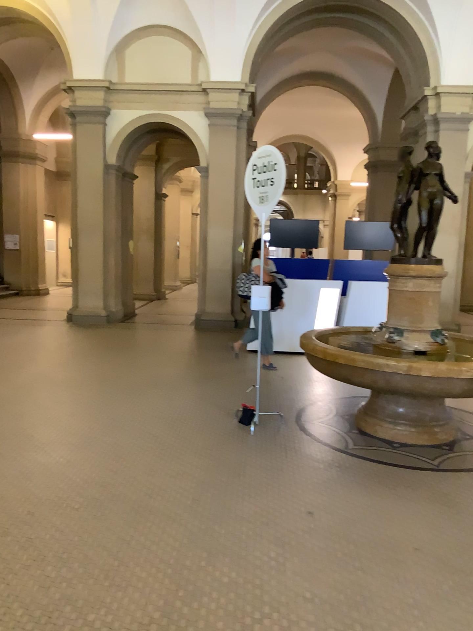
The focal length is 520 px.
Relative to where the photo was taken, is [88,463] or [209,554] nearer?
[209,554]

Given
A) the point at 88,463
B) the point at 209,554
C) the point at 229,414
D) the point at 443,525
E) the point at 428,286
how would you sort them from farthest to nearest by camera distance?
the point at 229,414 > the point at 428,286 > the point at 88,463 > the point at 443,525 > the point at 209,554

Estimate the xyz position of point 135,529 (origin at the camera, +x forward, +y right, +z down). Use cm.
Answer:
(291, -56, 123)

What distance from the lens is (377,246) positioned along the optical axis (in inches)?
190

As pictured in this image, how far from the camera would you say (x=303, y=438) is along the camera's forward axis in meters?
4.38

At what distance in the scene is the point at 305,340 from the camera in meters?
4.62

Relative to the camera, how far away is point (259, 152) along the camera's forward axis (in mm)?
4641

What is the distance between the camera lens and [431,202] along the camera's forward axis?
15.0 feet

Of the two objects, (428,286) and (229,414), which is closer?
(428,286)

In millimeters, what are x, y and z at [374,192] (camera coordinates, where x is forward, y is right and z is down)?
(4973, 1319, -1104)

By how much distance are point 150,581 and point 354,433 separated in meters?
2.45

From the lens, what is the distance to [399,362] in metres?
4.04

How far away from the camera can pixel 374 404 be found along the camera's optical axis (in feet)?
15.4

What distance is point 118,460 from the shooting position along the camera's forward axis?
12.5ft

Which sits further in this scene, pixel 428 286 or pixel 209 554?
pixel 428 286

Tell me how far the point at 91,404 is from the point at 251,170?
8.71ft

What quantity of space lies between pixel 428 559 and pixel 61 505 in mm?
2098

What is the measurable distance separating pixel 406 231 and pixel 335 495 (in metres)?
2.43

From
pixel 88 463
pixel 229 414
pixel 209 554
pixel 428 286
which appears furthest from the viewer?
pixel 229 414

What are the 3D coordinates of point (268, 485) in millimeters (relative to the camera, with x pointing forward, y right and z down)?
(3525, 222, 1191)

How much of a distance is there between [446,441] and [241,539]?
7.26 ft

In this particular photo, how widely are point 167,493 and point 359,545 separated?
1231 millimetres

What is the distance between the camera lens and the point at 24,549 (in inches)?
106
